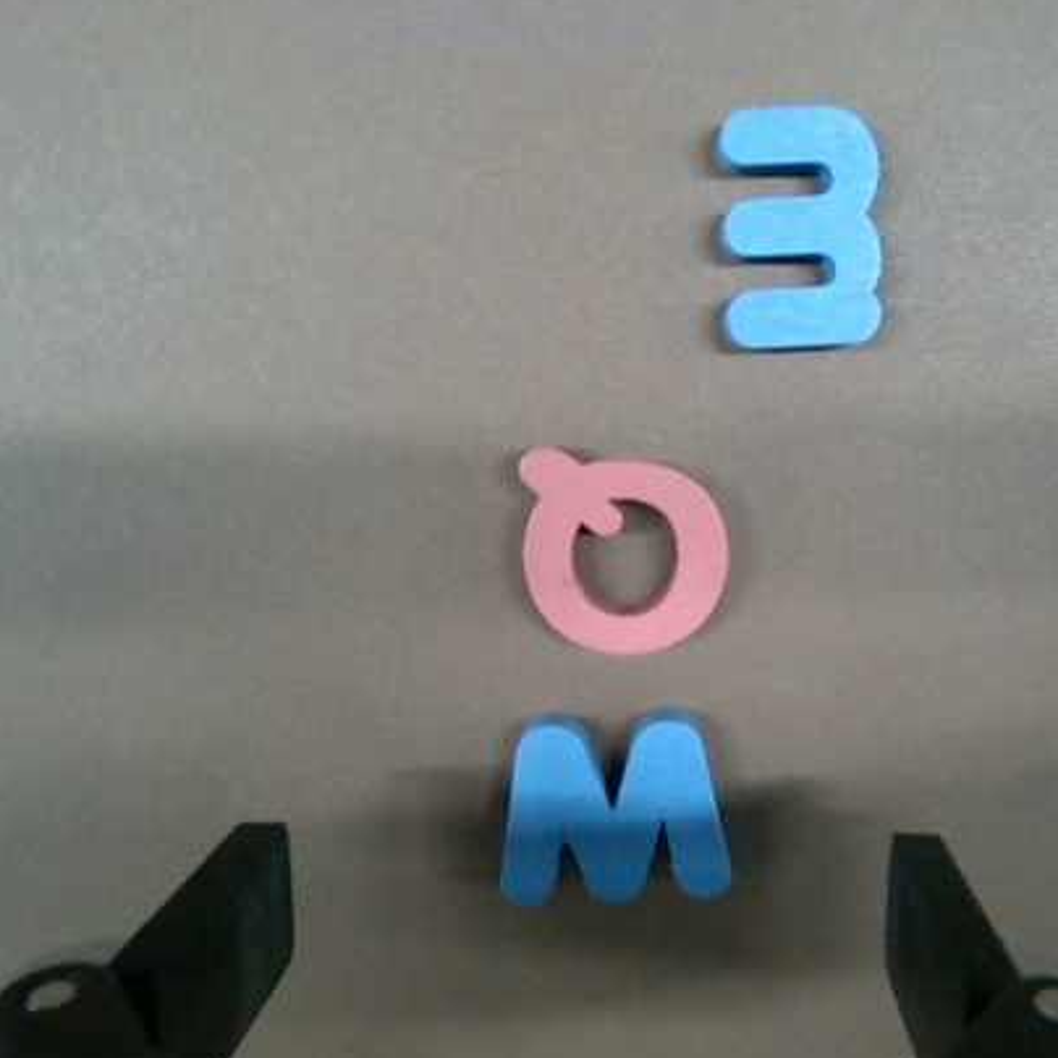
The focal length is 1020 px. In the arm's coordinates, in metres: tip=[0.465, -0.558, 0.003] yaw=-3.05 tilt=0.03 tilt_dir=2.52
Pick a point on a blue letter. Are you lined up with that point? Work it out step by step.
Blue letter: pixel (561, 807)
Spot straight below the gripper: (592, 868)
Gap right in the image ≈ -0.005 m
Gap up in the image ≈ 0.011 m
Image right, in the arm's axes = (cos(yaw), sin(yaw)) = (cos(-3.05), sin(-3.05)) = (-0.996, -0.091)
Image up, in the arm's axes = (-sin(yaw), cos(yaw)) = (0.091, -0.996)
Move = gap right * image right + gap up * image up = -0.005 * (-0.996, -0.091) + 0.011 * (0.091, -0.996) = (0.006, -0.011) m
Goal = tip + move = (0.465, -0.558) + (0.006, -0.011) = (0.471, -0.569) m
Length of the move = sqrt(0.006^2 + (-0.011)^2) = 0.013 m
Lined up (within 0.02 m)? 0.013 < 0.02, so yes
